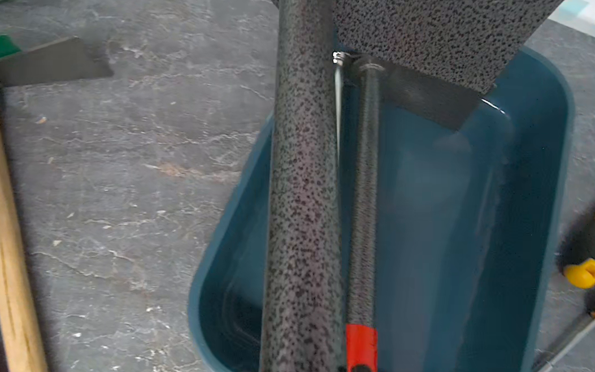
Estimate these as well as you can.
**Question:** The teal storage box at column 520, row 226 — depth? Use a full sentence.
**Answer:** The distance between the camera and the teal storage box at column 520, row 226 comes out to 0.349 m.

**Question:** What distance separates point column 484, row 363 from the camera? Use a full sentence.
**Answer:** Point column 484, row 363 has a depth from the camera of 0.317 m.

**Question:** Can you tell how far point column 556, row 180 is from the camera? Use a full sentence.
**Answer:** The distance between the lens and point column 556, row 180 is 0.330 m.

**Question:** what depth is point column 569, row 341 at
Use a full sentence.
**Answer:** From the lens, point column 569, row 341 is about 0.360 m away.

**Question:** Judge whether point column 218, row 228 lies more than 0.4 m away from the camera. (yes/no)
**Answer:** no

